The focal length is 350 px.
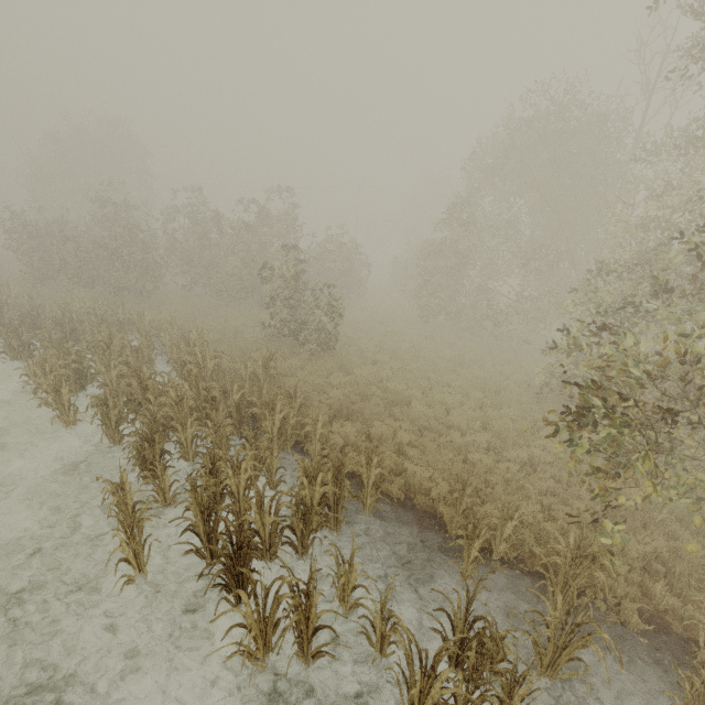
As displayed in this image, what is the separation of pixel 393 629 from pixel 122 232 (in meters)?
25.1

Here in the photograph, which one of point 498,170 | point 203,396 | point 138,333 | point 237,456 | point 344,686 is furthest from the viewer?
point 498,170

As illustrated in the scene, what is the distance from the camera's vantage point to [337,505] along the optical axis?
642cm

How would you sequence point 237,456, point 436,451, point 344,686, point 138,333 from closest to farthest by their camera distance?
point 344,686 < point 237,456 < point 436,451 < point 138,333

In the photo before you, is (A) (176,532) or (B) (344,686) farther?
(A) (176,532)

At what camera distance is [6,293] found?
1702cm

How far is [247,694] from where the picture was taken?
450 centimetres

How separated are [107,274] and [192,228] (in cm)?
574

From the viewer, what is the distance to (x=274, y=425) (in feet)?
26.8

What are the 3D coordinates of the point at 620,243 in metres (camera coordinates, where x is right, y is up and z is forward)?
(6.50, 2.63, 8.54)

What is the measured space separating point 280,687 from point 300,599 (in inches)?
53.9

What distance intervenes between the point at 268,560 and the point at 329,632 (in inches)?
57.5

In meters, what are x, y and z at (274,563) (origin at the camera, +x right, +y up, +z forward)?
(-1.35, -3.67, 6.13)

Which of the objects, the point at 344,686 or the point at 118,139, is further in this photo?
the point at 118,139

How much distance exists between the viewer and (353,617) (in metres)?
5.40

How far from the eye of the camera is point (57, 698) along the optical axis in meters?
4.34

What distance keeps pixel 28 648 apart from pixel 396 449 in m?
7.36

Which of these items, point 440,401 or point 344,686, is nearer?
point 344,686

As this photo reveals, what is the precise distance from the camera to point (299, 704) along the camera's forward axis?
443 cm

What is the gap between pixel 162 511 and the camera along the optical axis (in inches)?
279

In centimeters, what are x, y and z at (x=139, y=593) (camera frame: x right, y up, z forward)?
(-339, -383, 561)

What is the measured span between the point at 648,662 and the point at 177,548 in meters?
7.54

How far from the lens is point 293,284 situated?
49.2 ft
